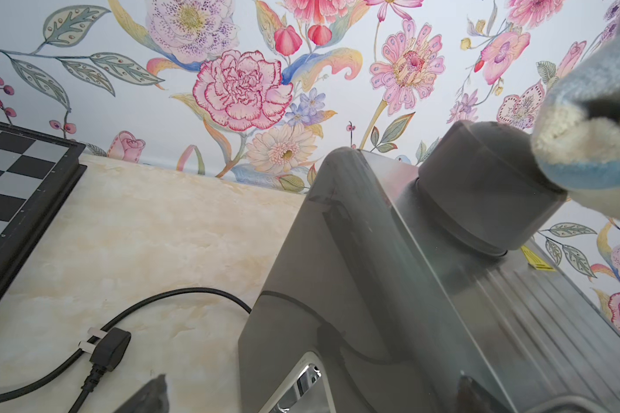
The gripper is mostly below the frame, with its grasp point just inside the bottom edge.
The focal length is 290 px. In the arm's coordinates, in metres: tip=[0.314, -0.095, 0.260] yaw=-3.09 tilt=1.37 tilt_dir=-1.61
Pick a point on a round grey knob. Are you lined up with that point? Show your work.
Round grey knob: pixel (481, 188)
Spot straight below the gripper: below the picture
Error right in the picture ≈ 0.069 m
Error up in the picture ≈ 0.085 m
Picture right, in the arm's axes = (cos(yaw), sin(yaw)) = (cos(-3.09), sin(-3.09)) = (-0.999, -0.052)
Picture up, in the arm's axes = (-sin(yaw), cos(yaw)) = (0.052, -0.999)
Move = error right × picture right + error up × picture up = 0.069 × (-0.999, -0.052) + 0.085 × (0.052, -0.999) = (-0.065, -0.089) m
Goal = tip + move = (0.314, -0.095) + (-0.065, -0.089) = (0.249, -0.184) m
Length of the move = √((-0.065)² + (-0.089)²) = 0.110 m
Lined up (within 0.02 m)? 0.110 ≥ 0.02, so no
